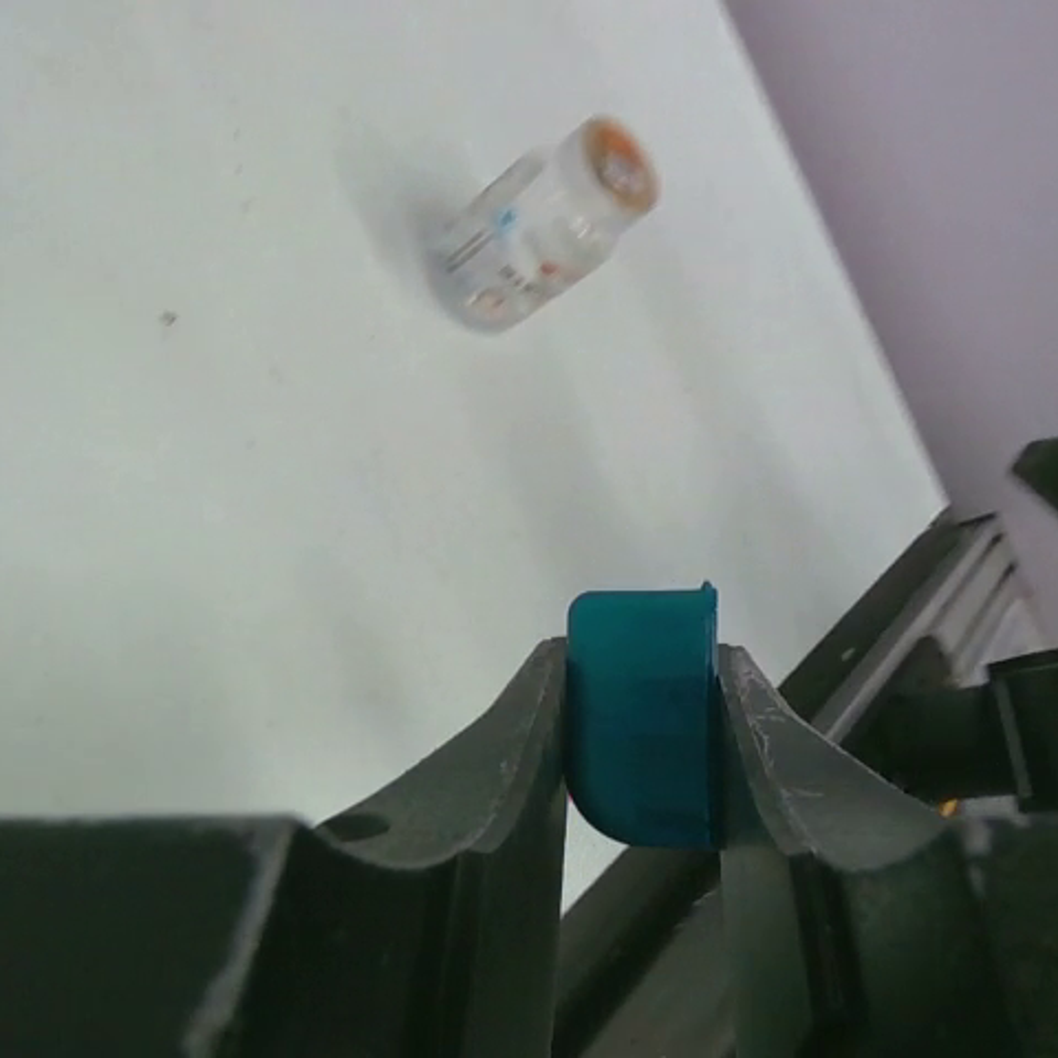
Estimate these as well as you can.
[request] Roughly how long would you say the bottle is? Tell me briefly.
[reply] The physical length of the bottle comes to roughly 10.1 cm.
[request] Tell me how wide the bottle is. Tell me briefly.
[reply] Measured across, the bottle comes to 4.8 cm.
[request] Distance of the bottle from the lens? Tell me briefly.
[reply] The distance between the lens and the bottle is 32.5 cm.
